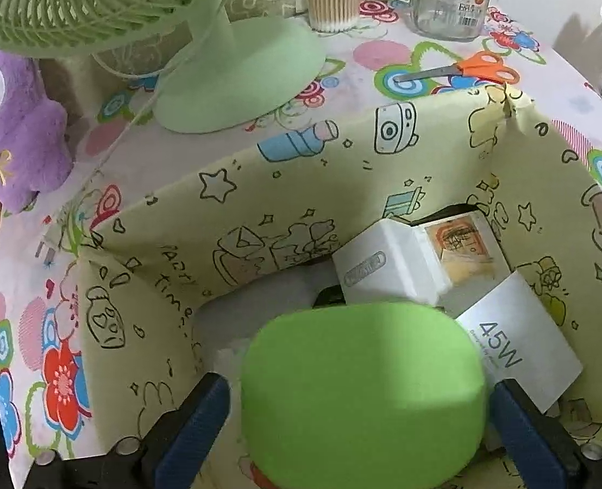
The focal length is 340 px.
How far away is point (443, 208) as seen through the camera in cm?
16.8

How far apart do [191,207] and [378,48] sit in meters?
0.267

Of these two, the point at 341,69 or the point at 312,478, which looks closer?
the point at 312,478

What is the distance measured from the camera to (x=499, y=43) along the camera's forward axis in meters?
0.273

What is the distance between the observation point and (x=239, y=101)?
0.257m

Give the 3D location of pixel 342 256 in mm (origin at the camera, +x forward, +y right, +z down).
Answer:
(165, 20, 6)

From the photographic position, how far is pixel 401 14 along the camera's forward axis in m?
0.311

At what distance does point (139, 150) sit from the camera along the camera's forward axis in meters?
0.275

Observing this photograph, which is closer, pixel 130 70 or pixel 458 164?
pixel 458 164

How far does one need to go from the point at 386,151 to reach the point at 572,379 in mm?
122

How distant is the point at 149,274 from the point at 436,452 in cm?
13.4

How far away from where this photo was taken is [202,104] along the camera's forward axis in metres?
0.261

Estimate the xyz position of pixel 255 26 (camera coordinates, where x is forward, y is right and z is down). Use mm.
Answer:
(294, -57, -229)

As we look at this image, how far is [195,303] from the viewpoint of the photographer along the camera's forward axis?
0.568 ft

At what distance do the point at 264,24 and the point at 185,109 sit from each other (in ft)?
0.419

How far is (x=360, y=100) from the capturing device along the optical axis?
250 millimetres

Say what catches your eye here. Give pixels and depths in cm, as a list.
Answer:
- open yellow cartoon-print storage box [300, 187]: 12.5 cm
- rounded green case [363, 399]: 9.7 cm

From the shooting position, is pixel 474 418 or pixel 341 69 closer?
pixel 474 418
